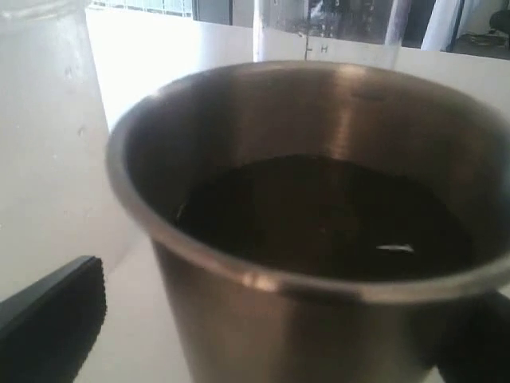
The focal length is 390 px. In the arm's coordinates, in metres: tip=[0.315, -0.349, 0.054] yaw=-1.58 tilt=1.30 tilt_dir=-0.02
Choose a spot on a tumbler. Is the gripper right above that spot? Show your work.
Tumbler: at (47, 120)
Where the gripper would land: below the picture
Gap right in the picture ≈ -0.079 m
Gap up in the picture ≈ 0.053 m
Picture right, in the arm's axes = (cos(yaw), sin(yaw)) = (cos(-1.58), sin(-1.58)) = (-0.009, -1.000)
Picture up, in the arm's axes = (-sin(yaw), cos(yaw)) = (1.000, -0.009)
Move = gap right × picture right + gap up × picture up = -0.079 × (-0.009, -1.000) + 0.053 × (1.000, -0.009) = (0.054, 0.079) m
New position = tip + move = (0.315, -0.349) + (0.054, 0.079) = (0.369, -0.270) m
Length of the move = √(0.054² + 0.079²) = 0.096 m
Lined up (within 0.02 m)? 0.096 ≥ 0.02, so no
